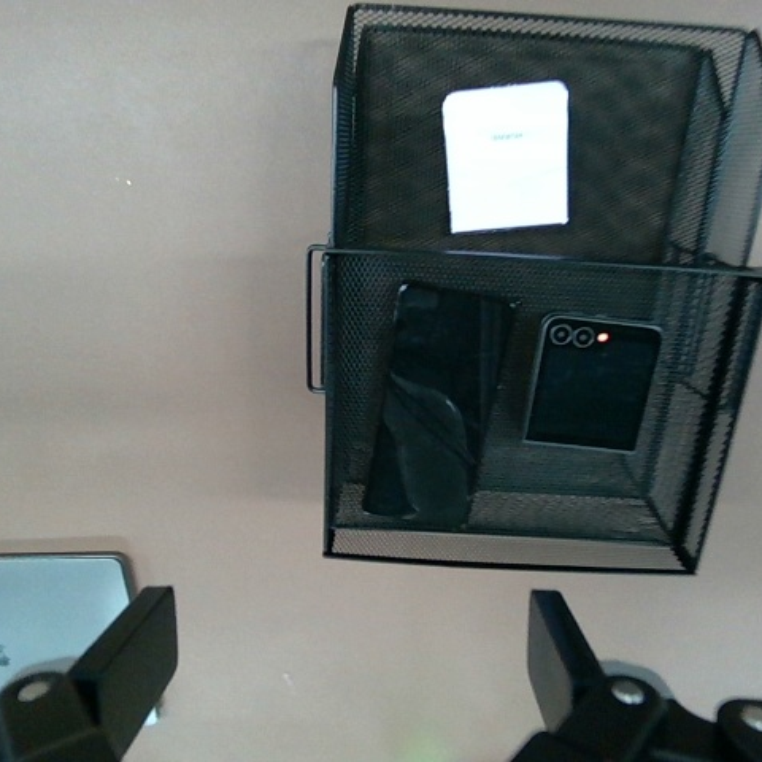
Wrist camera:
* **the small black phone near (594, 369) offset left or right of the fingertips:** 12.9 centimeters right
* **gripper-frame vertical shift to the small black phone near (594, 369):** 4.5 centimeters up
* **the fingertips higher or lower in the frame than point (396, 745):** higher
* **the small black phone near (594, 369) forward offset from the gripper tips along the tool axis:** 20.8 centimeters
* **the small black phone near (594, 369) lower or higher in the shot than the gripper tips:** higher
